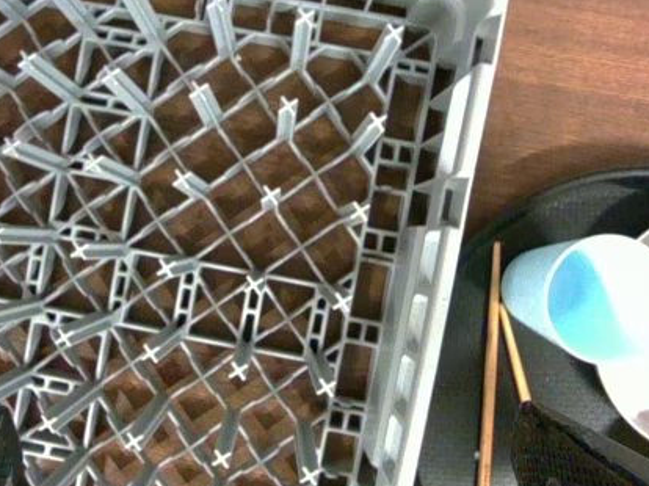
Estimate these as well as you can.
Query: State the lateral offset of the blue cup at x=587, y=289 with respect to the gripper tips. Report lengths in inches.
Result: right: 8.7 in
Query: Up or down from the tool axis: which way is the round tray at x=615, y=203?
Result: down
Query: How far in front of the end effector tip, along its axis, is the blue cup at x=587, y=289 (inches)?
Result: 9.3 in
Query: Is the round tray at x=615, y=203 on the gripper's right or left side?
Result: right
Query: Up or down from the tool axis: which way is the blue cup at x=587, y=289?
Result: down
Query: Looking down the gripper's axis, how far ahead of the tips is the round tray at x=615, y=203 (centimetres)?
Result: 29.0 cm
